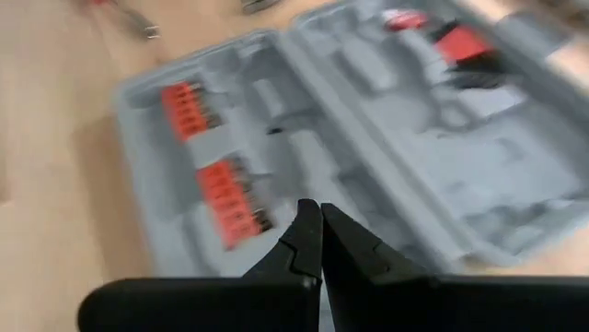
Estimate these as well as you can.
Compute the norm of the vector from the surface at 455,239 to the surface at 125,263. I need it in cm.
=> About 17.8 centimetres.
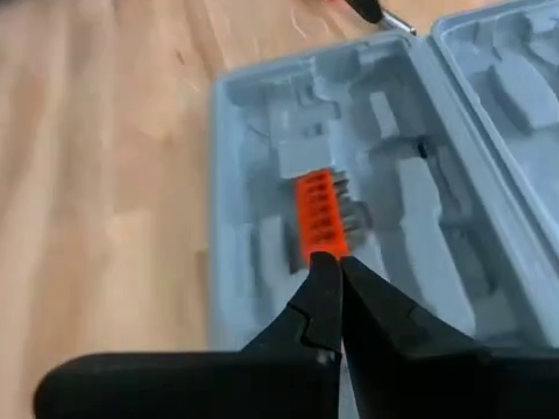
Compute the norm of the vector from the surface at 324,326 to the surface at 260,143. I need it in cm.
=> About 17.2 centimetres.
